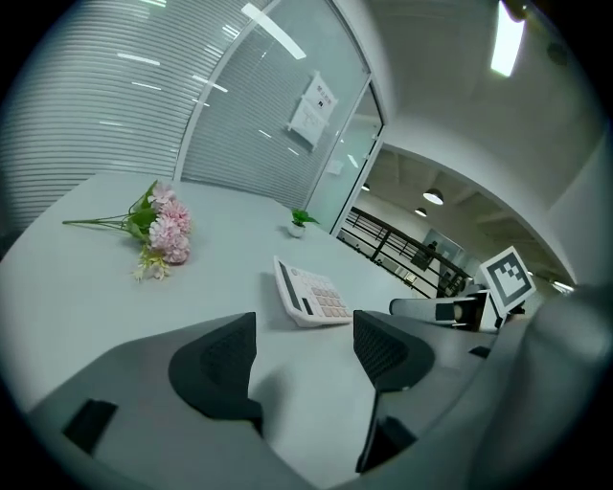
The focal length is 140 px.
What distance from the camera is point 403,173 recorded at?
13.192 ft

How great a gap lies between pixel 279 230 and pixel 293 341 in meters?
0.405

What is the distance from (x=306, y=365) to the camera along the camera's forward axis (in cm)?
15.0

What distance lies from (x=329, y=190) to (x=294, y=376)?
1.985m

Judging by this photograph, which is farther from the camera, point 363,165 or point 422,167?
point 422,167

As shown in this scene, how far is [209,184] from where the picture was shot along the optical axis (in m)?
0.711

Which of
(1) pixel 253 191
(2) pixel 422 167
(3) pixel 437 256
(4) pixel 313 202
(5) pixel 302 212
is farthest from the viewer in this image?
(2) pixel 422 167

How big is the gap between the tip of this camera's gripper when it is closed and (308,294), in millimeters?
124

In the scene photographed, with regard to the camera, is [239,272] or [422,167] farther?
[422,167]

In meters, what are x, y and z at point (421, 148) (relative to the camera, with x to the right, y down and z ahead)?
(1.848, -1.544, 1.680)

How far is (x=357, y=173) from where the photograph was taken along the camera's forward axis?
2.141 m

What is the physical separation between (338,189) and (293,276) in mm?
2035

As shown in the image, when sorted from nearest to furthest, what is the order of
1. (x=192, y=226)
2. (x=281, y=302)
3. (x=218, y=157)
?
(x=281, y=302) < (x=192, y=226) < (x=218, y=157)

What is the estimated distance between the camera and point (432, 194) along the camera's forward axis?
2886mm

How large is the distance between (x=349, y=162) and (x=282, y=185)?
1256mm

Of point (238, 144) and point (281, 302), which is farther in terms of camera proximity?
point (238, 144)

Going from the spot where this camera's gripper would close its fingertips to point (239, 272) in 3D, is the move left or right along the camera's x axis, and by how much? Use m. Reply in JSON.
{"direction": "left", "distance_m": 0.128}

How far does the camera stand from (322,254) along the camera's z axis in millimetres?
489

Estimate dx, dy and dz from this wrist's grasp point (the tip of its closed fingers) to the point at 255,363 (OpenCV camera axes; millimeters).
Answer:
(-64, 78, 20)

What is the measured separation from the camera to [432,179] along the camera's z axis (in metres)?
3.334

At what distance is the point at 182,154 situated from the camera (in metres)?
0.503

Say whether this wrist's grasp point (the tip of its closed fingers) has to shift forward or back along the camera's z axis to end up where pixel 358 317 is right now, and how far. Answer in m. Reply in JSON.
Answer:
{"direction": "back", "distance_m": 0.031}

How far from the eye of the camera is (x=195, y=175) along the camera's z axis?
630 millimetres

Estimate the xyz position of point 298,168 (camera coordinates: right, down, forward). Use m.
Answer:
(-0.064, -0.654, 1.149)

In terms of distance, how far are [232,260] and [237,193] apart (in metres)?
0.642

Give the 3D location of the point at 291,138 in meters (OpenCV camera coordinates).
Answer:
(-0.105, -0.793, 0.923)

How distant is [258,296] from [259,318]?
0.042 metres
